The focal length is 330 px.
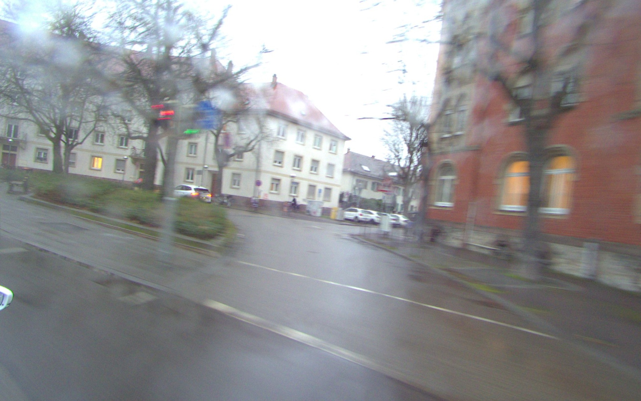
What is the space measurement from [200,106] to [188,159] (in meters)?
36.4

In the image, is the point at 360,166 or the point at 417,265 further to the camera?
the point at 360,166

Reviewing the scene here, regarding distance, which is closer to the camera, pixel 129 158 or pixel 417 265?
pixel 417 265

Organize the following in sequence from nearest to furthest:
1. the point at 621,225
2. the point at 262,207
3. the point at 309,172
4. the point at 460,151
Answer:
the point at 621,225 → the point at 460,151 → the point at 262,207 → the point at 309,172

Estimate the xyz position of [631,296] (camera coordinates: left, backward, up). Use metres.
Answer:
(-8.29, -8.82, -2.24)

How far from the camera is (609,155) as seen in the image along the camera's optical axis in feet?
36.0

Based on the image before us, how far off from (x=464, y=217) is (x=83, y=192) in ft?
56.5

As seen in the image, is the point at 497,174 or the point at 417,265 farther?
the point at 497,174

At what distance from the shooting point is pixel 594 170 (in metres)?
11.5

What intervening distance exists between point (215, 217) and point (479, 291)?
8229mm

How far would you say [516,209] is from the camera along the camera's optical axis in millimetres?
14895

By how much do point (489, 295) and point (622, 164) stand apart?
23.6ft

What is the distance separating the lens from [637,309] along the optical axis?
7233 mm

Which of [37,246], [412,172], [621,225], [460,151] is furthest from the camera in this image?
[412,172]

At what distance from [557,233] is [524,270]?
4371mm

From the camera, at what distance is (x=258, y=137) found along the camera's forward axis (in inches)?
1443

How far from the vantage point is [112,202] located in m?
12.4

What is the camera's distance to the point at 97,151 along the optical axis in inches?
1613

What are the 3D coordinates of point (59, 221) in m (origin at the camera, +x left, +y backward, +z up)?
(7.80, -9.81, -0.34)

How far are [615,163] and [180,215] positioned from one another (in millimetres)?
14143

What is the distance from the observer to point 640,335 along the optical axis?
18.1ft

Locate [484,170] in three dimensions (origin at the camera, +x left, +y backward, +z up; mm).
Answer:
(-8305, -16790, 1898)

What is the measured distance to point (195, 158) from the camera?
3976cm
